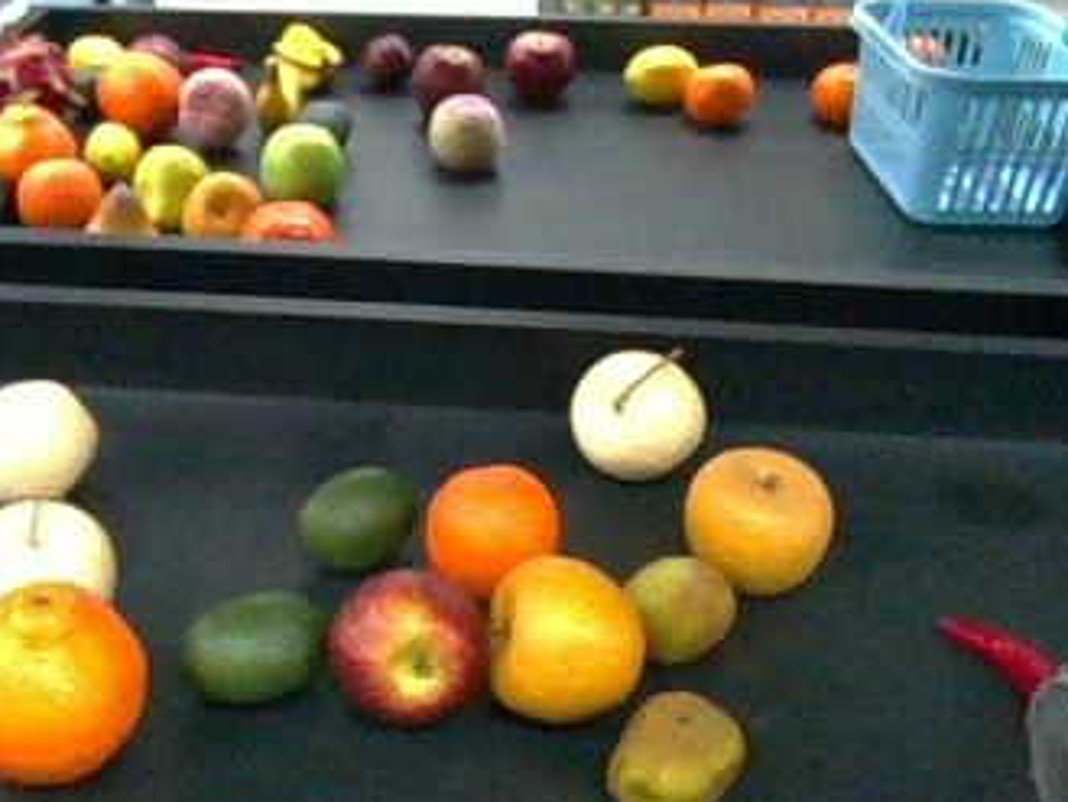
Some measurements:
When the red apple seen at (407, 631) is pulled away from the lemon seen at (660, 73), which side of the red apple seen at (407, 631) goes last, left or right? right
In which direction, leftward or rightward from the camera, would a sideways sweep of the lemon seen at (660, 73) bring it into contact with the red apple seen at (407, 631)? leftward
